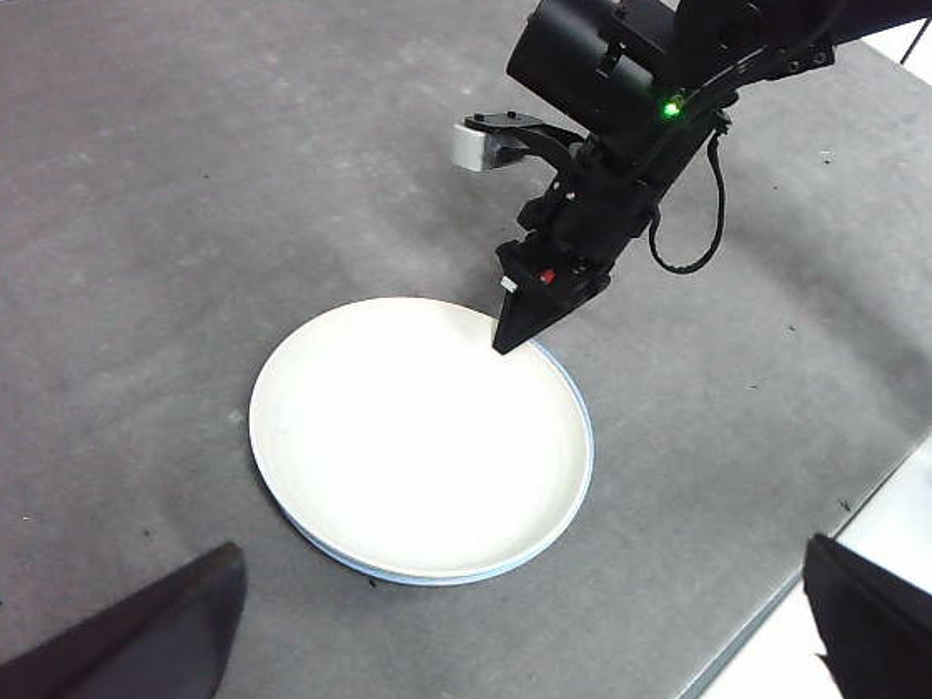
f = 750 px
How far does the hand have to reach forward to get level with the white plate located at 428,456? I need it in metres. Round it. 0.32 metres.
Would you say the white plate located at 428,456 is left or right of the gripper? Left.
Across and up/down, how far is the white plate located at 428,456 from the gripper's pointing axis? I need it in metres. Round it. Left 0.06 metres and down 0.14 metres.
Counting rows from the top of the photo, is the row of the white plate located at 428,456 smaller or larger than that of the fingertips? Smaller.
